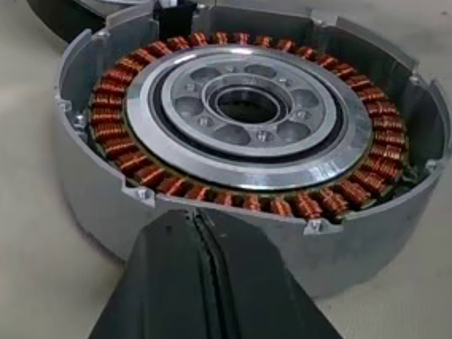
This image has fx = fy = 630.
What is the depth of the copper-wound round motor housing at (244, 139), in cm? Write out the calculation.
True size ≈ 8.6 cm
Edge pixels: (56, 102), (439, 178)
Apparent size = √((439 - 56)² + (178 - 102)²) = 390 px
Depth = focal length · true size / apparent size = 630 · 8.6 / 390 = 13.9 cm
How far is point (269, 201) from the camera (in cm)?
13.5
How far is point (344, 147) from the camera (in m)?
0.14
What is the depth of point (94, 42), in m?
0.17
